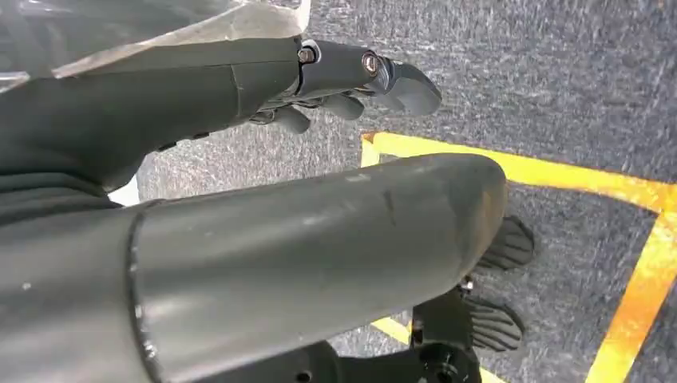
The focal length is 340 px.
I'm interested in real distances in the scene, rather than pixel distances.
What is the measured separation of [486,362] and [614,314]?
0.863 ft

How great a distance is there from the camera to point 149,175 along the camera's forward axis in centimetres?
148.4

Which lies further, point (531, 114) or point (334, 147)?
point (334, 147)

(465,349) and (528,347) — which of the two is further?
(528,347)

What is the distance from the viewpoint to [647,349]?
525mm

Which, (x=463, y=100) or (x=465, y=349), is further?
(x=463, y=100)

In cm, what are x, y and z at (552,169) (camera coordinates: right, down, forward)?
(33.2, -3.8, 54.2)

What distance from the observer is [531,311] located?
62.0 centimetres

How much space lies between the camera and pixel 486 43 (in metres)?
0.555

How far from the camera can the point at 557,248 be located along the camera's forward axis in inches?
22.28

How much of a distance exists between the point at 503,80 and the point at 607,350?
0.478 metres

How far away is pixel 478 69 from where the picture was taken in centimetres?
57.2

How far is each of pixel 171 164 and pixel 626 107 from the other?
1.391 m

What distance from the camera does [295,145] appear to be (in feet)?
2.925

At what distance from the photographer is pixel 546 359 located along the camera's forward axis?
2.047 ft

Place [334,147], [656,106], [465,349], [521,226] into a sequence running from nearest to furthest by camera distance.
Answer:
[465,349], [656,106], [521,226], [334,147]

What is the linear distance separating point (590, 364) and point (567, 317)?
0.089 m

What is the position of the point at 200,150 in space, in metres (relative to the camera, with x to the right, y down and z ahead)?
(-0.503, -0.150, 1.193)

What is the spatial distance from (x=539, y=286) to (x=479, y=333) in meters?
0.160

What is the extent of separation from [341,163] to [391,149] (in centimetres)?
14.4

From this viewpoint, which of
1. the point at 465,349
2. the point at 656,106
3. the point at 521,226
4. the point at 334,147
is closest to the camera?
the point at 465,349

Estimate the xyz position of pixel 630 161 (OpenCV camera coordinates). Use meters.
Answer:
(0.407, -0.045, 0.481)

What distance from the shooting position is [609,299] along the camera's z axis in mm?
539
